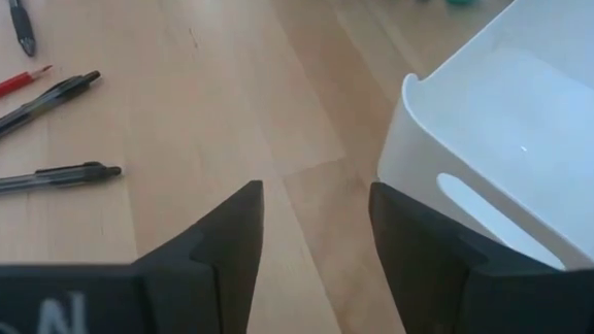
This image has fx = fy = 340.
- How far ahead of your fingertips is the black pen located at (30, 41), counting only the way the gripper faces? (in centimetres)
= 17.8
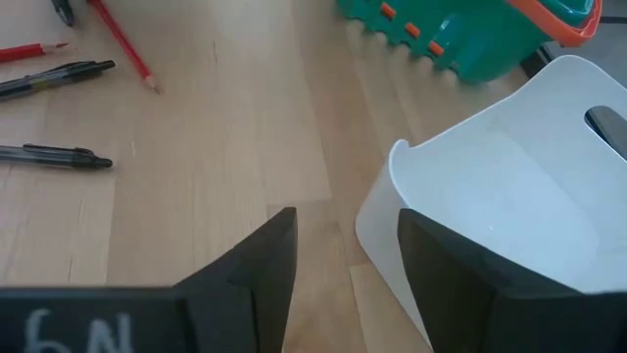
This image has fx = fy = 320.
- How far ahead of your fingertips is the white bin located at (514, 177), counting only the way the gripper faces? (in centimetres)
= 15.0
